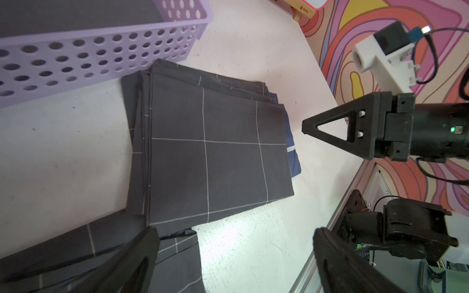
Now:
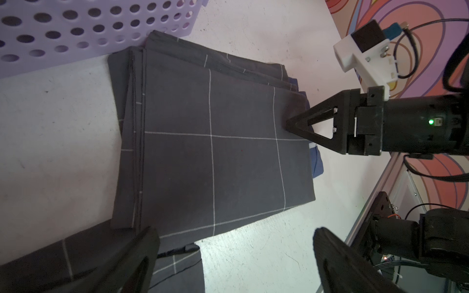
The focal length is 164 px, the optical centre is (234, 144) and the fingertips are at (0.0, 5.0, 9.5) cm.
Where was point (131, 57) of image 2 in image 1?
[140, 79]
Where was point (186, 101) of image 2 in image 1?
[184, 113]
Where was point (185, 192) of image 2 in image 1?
[184, 186]
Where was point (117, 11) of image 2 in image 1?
[133, 47]
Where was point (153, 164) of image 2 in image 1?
[158, 163]
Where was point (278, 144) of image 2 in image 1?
[261, 148]
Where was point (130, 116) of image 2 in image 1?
[140, 125]
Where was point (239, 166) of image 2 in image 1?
[228, 165]
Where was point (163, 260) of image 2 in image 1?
[166, 241]
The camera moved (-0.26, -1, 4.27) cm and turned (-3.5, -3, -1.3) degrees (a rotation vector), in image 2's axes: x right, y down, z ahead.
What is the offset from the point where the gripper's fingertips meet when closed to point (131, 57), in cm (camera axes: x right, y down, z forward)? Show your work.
Match in image 1: (140, 79)
Lens distortion: small
Corrected for the turn = (140, 79) rotated by (3.5, 3, 1.3) degrees = (150, 67)
Disparity in x = 150 - 131 = 19 px
Pixels from centre = 150 - 234 = -84 px
Depth = (focal length × move right - pixels from centre × move ahead) / disparity = (164 × (-0.26) - (-84) × 4.27) / 19 = (-42.64 - (-358.68)) / 19 = 316.04 / 19 = 16.6 cm
Right of the camera ≈ -10.4 cm
Down from the camera ≈ -8.3 cm
From the fingertips = (right, down, depth) - fingertips = (-10.4, -8.3, 16.6) - (0.0, 5.0, 9.5) = (-10.4, -13.3, 7.1) cm
Between the fingers? no
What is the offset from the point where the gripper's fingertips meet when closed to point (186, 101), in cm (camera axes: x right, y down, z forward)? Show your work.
Match in image 1: (184, 113)
Lens distortion: small
Corrected for the turn = (184, 113) rotated by (3.5, 3, 1.3) degrees = (193, 102)
Disparity in x = 193 - 186 = 7 px, too small to triangulate
Depth ≈ 18.0 cm
Right of the camera ≈ -5.2 cm
Down from the camera ≈ -4.4 cm
From the fingertips = (right, down, depth) - fingertips = (-5.2, -4.4, 18.0) - (0.0, 5.0, 9.5) = (-5.2, -9.4, 8.5) cm
Between the fingers? no
